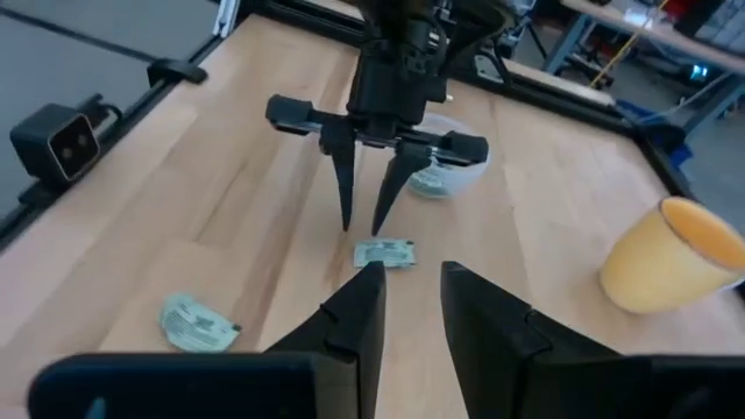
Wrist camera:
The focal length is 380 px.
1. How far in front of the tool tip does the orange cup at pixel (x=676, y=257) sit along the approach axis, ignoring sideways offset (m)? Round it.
Looks like 0.20 m.
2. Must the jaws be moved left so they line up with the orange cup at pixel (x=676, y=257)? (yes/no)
no
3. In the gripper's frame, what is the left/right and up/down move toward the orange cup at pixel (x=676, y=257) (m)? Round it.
Move 0.25 m to the right and 0.10 m down.
